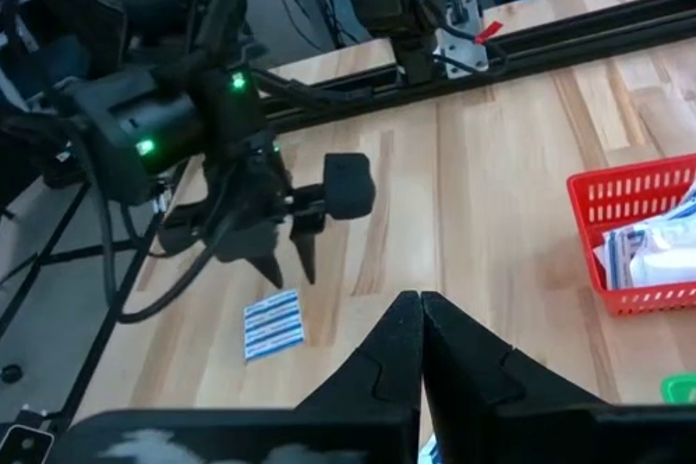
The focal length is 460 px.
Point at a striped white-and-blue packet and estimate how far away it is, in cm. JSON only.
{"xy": [274, 326], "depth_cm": 43.8}
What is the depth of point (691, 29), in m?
0.499
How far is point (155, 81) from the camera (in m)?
0.283
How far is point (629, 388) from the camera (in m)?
0.312
